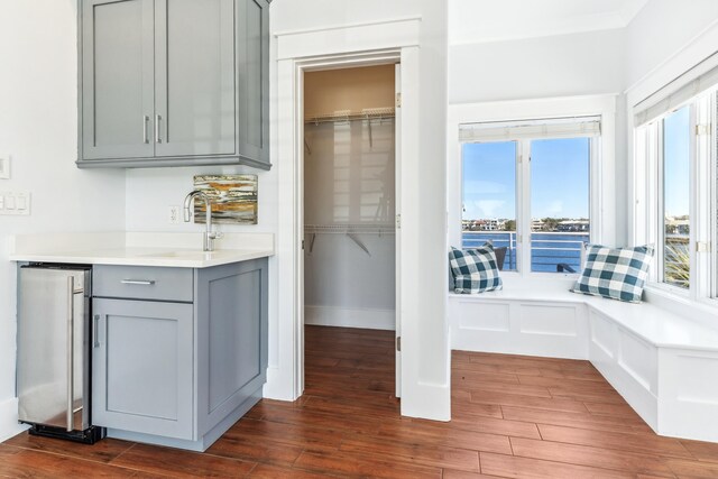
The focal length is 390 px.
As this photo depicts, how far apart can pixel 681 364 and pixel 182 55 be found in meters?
3.02

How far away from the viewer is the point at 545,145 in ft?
11.6

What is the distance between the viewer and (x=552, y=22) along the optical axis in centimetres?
338

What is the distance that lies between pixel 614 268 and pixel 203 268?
300 cm

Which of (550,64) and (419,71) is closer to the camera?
(419,71)

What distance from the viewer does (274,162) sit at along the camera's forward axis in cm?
231

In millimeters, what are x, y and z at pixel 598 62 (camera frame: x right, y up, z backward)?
(2055, 1520, -3346)

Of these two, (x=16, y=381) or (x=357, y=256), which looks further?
(x=357, y=256)

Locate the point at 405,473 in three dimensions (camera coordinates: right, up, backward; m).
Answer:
(0.19, -0.97, -1.62)

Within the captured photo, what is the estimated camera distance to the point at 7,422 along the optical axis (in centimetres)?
189

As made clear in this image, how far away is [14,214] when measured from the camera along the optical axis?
192 cm

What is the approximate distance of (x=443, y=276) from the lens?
2074mm

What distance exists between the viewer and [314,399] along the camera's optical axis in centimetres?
231

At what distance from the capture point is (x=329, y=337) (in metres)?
3.60

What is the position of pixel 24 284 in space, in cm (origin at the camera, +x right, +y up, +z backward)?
(-163, -22, -190)

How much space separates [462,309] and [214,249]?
78.4 inches

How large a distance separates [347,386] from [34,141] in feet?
7.28

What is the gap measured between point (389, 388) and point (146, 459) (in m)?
1.36

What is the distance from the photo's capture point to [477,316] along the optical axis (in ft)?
10.5

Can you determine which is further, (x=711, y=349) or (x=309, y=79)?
(x=309, y=79)

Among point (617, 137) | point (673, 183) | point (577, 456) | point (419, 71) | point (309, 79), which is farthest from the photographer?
point (309, 79)

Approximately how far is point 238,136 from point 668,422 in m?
2.60

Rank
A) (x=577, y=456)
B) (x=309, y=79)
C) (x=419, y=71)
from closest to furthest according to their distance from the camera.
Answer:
(x=577, y=456), (x=419, y=71), (x=309, y=79)
